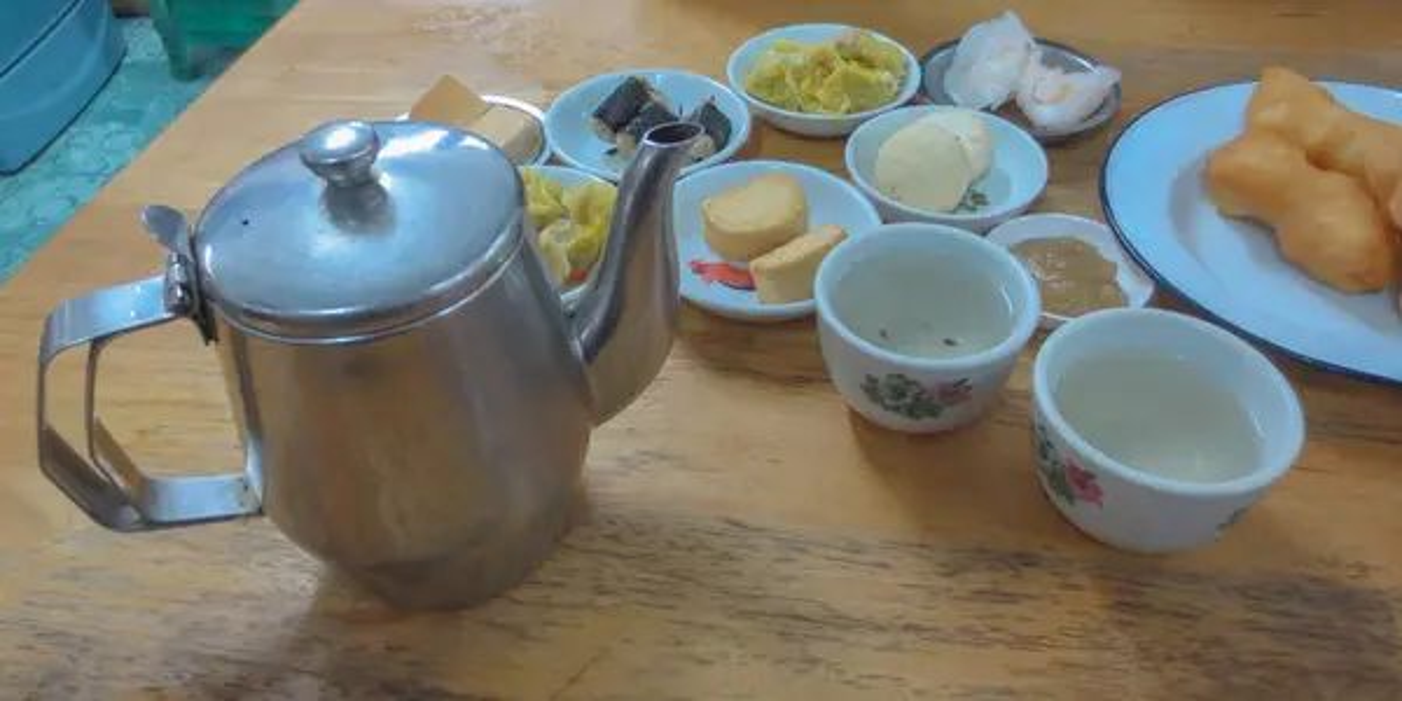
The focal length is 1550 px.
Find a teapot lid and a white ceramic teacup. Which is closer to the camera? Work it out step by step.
Teapot lid: pixel (358, 230), depth ≈ 42.0 cm
White ceramic teacup: pixel (1160, 438), depth ≈ 49.8 cm
Comparison: 42.0 < 49.8
Closer: teapot lid
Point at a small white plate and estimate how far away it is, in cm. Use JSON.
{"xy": [739, 174], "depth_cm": 65.3}
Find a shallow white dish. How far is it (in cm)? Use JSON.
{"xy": [601, 87], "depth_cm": 71.3}
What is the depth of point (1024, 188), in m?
0.649
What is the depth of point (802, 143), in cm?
69.2
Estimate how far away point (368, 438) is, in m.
0.429
